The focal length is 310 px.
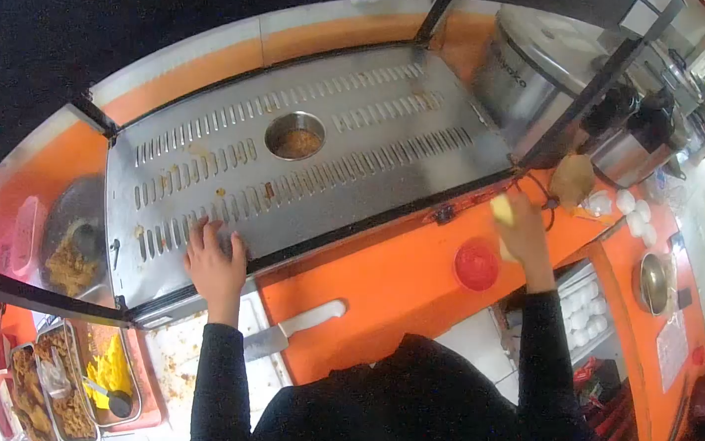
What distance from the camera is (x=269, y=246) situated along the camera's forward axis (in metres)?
0.501

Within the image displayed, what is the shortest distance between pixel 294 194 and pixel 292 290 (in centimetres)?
19.1

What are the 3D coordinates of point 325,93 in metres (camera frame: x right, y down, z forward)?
(-0.061, -0.282, 0.631)

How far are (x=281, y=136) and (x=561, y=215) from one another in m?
0.750

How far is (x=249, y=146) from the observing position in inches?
22.26

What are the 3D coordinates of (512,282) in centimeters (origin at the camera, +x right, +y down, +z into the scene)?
(34.0, 12.9, 57.4)

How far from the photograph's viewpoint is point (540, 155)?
0.581m

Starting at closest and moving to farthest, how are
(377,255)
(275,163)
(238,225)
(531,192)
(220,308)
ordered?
(220,308) < (238,225) < (275,163) < (377,255) < (531,192)

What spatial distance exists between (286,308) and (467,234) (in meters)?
0.439

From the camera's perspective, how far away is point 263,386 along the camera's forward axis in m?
0.503

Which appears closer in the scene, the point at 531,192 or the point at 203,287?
the point at 203,287

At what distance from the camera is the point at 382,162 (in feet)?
1.862

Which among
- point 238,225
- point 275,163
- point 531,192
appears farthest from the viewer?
point 531,192

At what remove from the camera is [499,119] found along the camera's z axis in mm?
654

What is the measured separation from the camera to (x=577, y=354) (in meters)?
0.968

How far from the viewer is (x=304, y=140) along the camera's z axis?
1.874 ft

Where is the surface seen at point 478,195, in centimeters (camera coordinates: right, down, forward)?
(25.8, -5.5, 59.2)

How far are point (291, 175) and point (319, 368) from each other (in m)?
0.368

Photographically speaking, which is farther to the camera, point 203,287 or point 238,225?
point 238,225

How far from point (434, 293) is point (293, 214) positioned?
1.082 feet

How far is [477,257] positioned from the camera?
60.3cm

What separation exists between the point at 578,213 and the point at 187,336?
104.2 centimetres

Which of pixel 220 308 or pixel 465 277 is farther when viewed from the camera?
pixel 465 277
